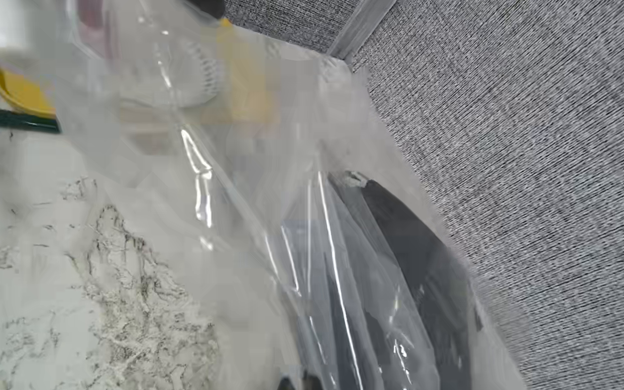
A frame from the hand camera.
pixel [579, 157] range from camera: 503 mm.
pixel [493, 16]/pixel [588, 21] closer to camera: Pixel [588, 21].
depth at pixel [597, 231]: 482 mm.
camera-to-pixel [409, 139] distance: 694 mm.
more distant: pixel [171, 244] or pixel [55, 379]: Pixel [171, 244].
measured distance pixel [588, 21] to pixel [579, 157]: 181 mm.
